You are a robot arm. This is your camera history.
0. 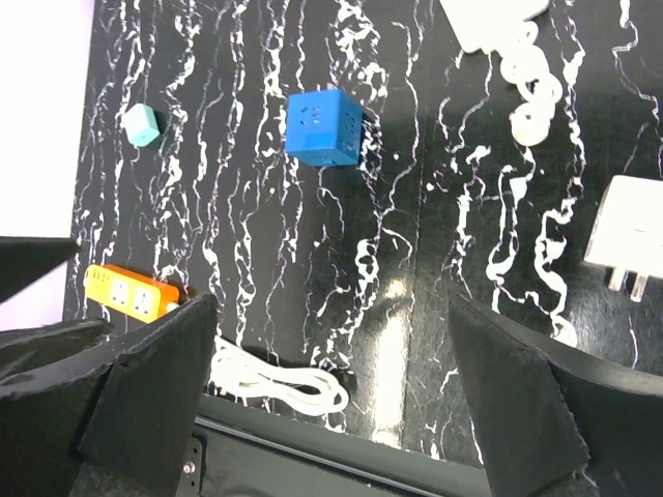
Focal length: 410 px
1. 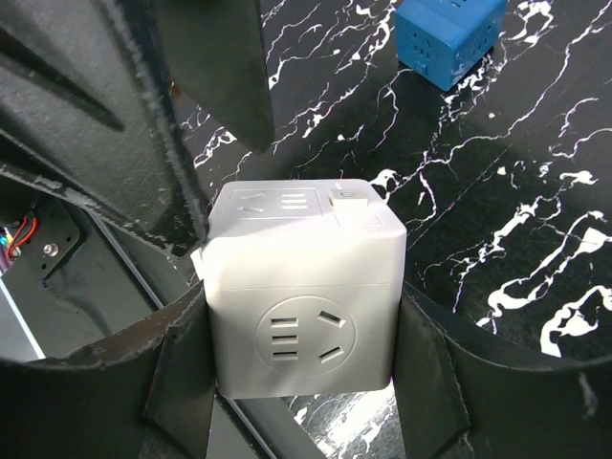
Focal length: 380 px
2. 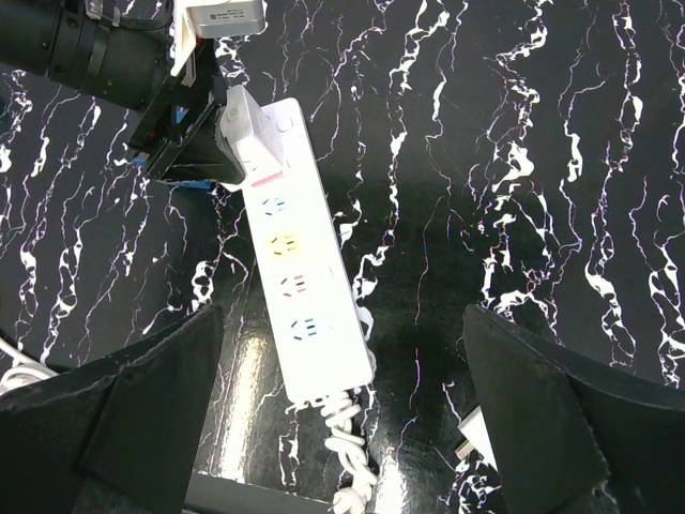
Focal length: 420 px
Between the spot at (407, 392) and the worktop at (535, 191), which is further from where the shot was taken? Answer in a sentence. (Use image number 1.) The worktop at (535, 191), it's more distant.
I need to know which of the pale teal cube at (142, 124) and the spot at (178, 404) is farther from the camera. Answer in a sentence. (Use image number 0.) The pale teal cube at (142, 124) lies farther out.
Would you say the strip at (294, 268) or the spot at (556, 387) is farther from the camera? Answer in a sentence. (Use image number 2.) The strip at (294, 268) is farther.
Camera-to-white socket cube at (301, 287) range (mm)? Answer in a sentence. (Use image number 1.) The camera is 106 millimetres from the white socket cube at (301, 287).
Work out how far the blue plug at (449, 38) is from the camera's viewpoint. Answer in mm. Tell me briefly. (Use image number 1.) 265 millimetres or so.
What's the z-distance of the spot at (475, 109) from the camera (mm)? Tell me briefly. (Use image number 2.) About 441 millimetres from the camera.
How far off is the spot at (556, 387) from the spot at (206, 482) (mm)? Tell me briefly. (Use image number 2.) Looks like 404 millimetres.
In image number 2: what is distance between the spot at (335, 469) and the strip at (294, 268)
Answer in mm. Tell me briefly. Looks like 188 millimetres.
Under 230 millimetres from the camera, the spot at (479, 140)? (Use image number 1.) No.
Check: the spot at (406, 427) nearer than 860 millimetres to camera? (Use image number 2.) Yes.
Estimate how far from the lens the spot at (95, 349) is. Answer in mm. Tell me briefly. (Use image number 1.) About 78 millimetres.
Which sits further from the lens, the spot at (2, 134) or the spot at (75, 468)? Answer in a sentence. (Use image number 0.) My answer is the spot at (2, 134).
